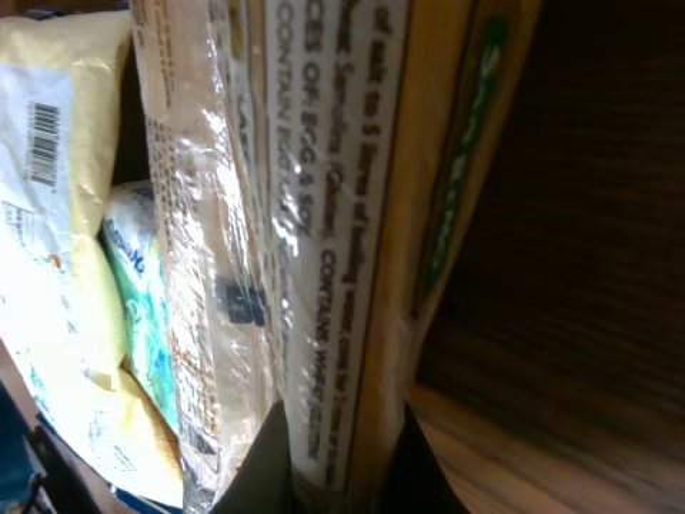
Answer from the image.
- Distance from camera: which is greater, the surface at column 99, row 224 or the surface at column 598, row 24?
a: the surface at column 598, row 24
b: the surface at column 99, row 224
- b
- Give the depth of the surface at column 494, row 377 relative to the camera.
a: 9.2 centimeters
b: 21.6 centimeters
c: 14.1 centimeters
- a
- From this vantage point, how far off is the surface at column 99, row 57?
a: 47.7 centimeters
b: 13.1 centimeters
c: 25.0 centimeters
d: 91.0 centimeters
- b
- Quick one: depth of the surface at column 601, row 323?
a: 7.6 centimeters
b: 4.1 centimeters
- a
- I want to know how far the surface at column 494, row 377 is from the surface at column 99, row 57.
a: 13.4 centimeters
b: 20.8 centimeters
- a
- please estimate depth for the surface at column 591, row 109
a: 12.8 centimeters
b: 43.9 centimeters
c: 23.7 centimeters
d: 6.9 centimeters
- d
